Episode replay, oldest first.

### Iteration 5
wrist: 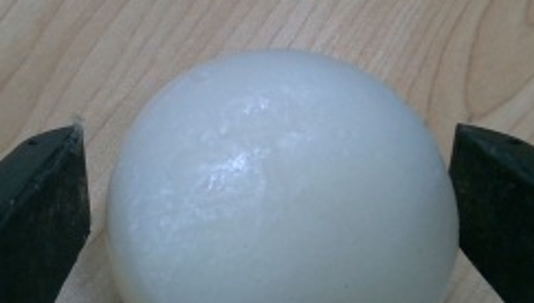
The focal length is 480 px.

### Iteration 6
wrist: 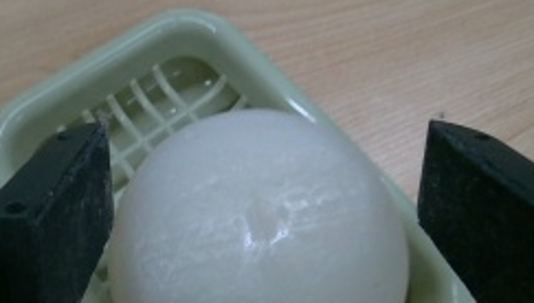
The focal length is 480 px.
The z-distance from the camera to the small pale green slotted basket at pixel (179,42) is 14.6 cm.
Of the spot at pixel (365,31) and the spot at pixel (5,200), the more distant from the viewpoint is the spot at pixel (365,31).
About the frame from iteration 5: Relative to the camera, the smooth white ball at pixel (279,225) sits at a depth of 8.0 cm.
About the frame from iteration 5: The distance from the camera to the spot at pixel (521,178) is 7.9 cm.
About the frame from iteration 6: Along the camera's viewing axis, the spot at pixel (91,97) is 13.8 cm out.
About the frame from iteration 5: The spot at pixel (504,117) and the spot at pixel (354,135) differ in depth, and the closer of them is the spot at pixel (354,135).
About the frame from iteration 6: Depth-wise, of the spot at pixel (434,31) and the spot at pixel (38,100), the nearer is the spot at pixel (38,100).
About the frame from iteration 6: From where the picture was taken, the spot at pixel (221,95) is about 15.4 cm away.
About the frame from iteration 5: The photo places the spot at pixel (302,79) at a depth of 9.1 cm.
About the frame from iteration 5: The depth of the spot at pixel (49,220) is 7.6 cm.
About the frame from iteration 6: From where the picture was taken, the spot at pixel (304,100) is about 14.5 cm away.
